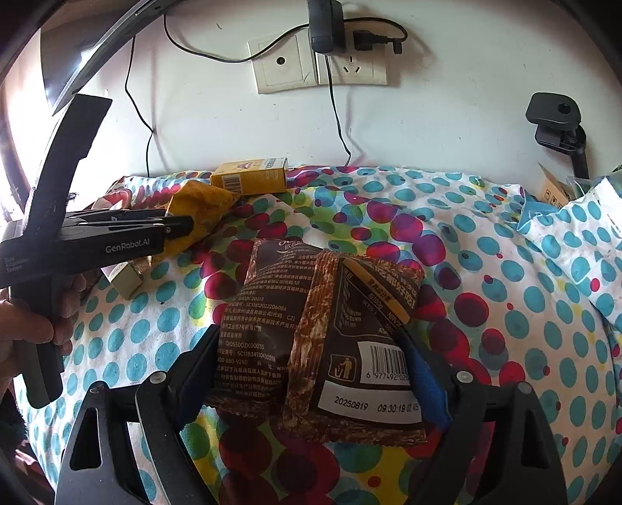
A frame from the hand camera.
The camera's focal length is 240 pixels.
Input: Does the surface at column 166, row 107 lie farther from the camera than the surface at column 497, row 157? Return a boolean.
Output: true
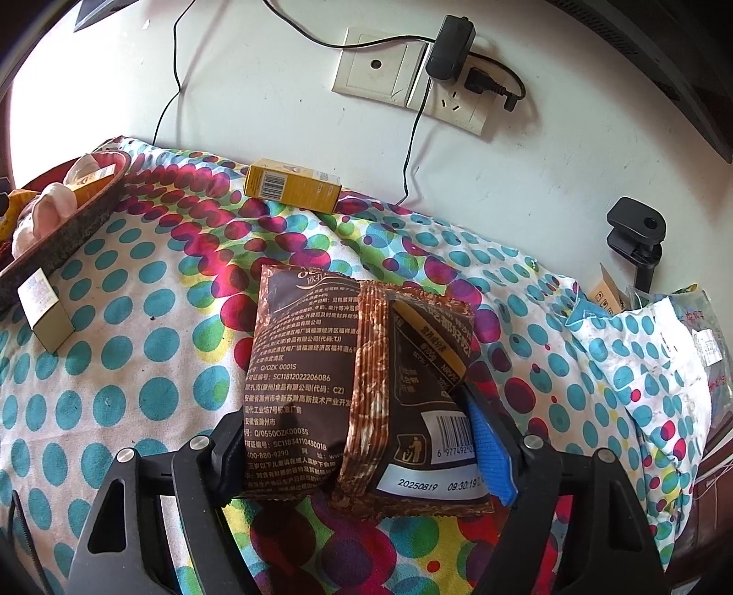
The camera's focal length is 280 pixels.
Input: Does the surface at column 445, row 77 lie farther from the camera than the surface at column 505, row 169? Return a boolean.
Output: false
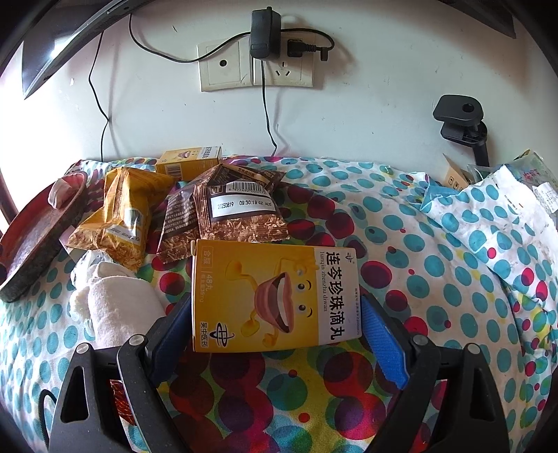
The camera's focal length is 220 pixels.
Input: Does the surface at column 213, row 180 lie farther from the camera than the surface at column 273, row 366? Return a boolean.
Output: true
